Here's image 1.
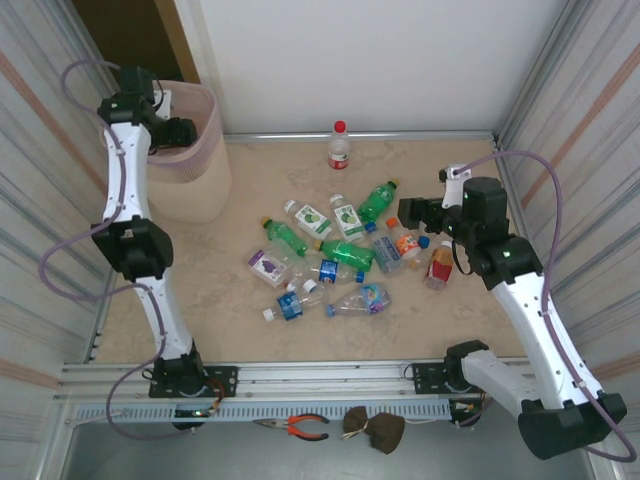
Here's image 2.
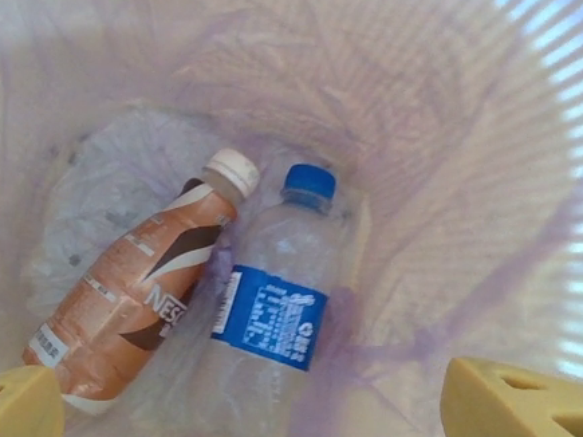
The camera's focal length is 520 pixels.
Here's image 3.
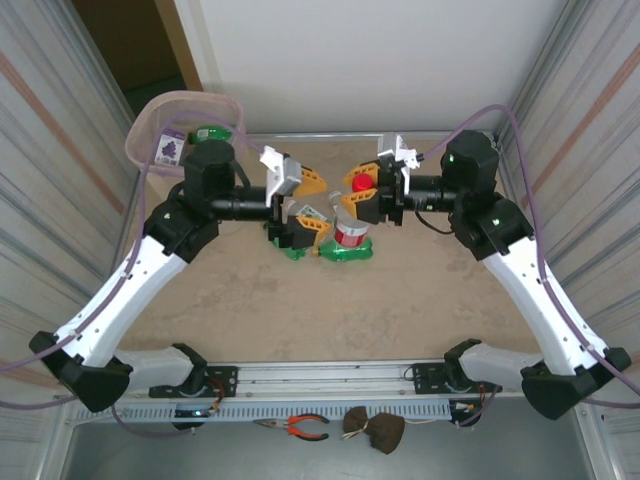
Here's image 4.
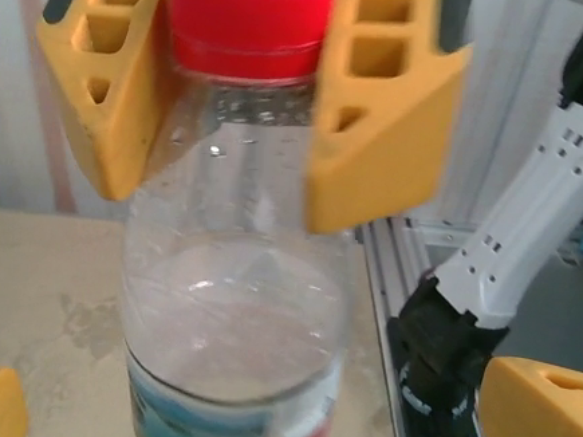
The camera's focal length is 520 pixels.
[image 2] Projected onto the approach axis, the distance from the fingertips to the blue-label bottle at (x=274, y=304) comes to 5.9 inches.
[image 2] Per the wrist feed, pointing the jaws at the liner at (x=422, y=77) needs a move up.
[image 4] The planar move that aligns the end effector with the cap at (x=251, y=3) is 0.0 inches right and 2.4 inches up.
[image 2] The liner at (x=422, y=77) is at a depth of 7.9 inches.
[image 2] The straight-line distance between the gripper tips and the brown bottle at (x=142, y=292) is 7.5 inches.
